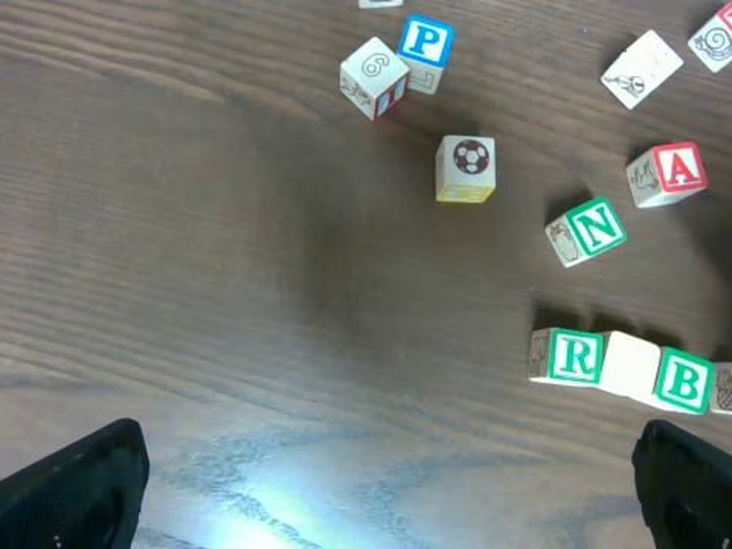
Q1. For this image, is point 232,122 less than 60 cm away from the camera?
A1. yes

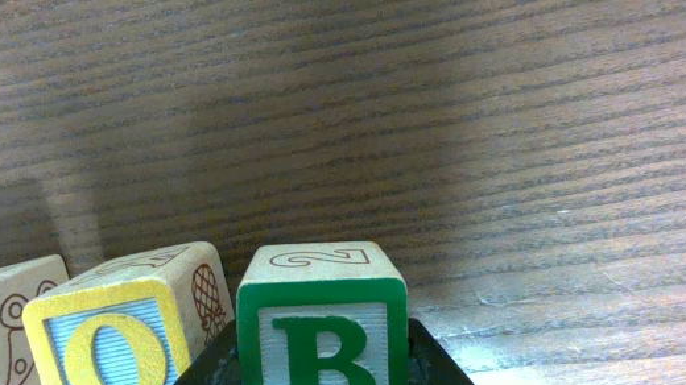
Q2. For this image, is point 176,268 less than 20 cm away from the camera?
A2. yes

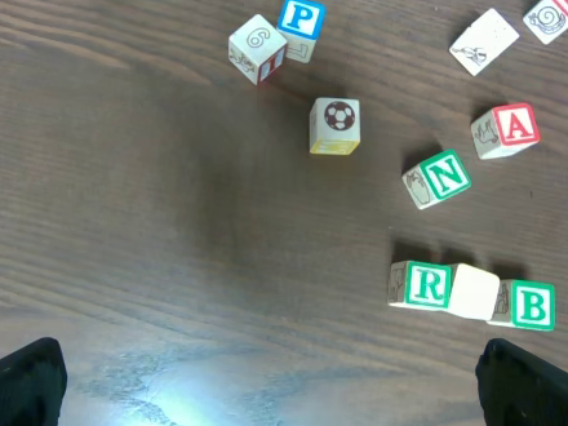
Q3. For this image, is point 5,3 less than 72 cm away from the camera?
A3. yes

